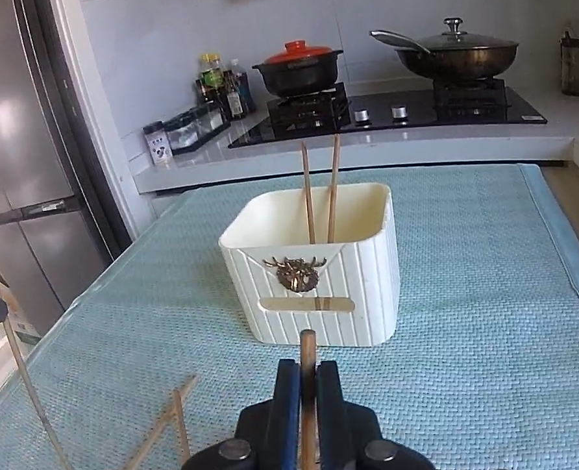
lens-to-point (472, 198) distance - 60.3 cm
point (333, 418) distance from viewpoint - 8.1 cm
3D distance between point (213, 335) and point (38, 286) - 130.1 cm
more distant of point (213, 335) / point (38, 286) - point (38, 286)
